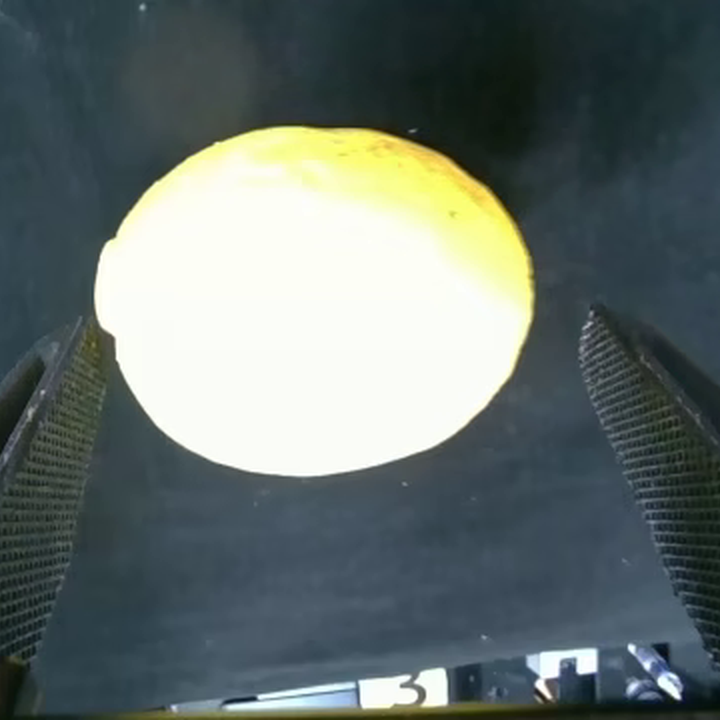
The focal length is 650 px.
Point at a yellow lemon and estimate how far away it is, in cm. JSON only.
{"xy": [313, 291], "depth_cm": 10.4}
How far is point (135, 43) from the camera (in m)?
0.115
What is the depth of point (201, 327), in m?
0.106
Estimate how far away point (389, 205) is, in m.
0.102
